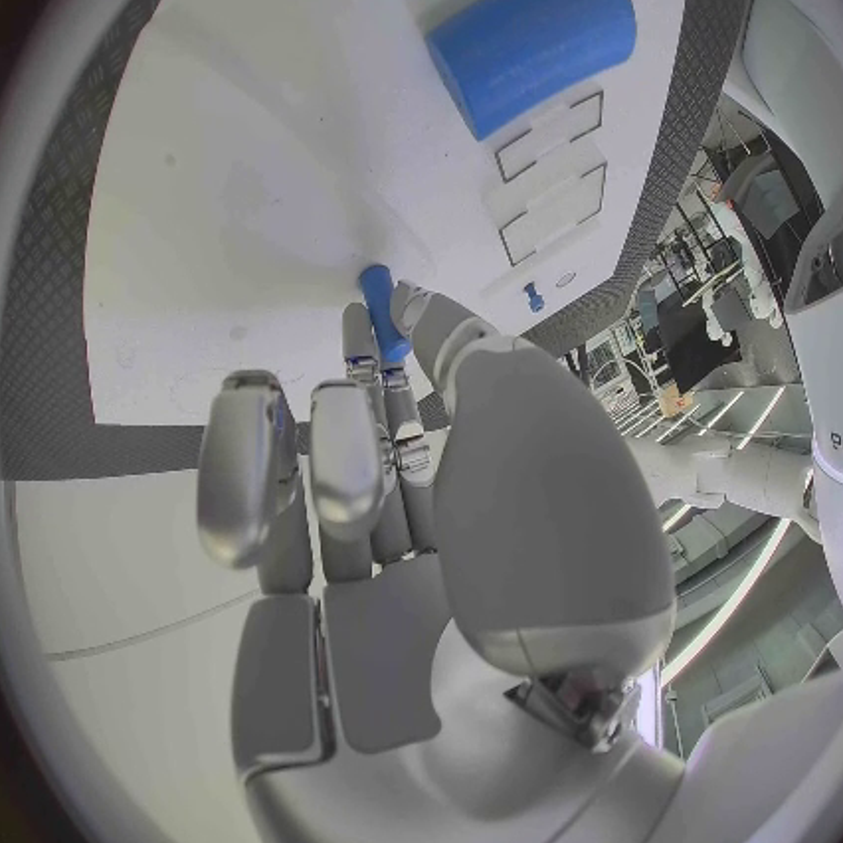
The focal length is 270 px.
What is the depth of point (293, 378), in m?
0.197
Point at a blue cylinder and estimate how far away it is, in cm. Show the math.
Pixel: (374, 283)
Opposite edges: (371, 266), (399, 362)
Size in the image = √((399 − 371)² + (362 − 266)²) = 100 px
True size ≈ 4.7 cm
Distance = focal length × true size / size in the image = 270 × 4.7 / 100 = 12.7 cm
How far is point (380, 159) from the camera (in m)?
0.089
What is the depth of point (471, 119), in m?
0.065
